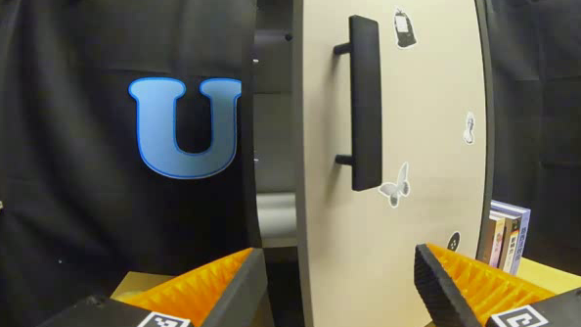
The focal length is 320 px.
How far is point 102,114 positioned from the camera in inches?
30.25

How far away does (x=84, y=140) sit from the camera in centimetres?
76.4

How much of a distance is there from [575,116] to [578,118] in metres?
0.018

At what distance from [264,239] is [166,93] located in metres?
0.590

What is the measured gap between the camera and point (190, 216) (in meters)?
0.871

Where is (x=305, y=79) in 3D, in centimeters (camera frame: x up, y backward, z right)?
(6.4, -20.3, 1.0)

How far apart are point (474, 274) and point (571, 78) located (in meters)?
1.273

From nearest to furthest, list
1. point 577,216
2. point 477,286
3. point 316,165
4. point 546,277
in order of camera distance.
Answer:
1. point 477,286
2. point 316,165
3. point 546,277
4. point 577,216

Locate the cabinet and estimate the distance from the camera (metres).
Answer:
[272,70], 0.677 metres

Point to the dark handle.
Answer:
(365, 104)

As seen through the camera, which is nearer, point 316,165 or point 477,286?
point 477,286

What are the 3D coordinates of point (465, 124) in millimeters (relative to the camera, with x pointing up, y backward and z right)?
(50, -368, 232)

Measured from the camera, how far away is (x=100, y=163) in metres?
0.786

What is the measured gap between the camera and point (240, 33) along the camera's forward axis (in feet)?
2.762

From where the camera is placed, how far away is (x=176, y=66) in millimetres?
805

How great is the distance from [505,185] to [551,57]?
67.9 cm

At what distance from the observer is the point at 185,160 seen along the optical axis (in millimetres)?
847

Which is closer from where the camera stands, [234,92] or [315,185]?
[315,185]

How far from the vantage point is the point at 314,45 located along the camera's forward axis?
8.03 inches
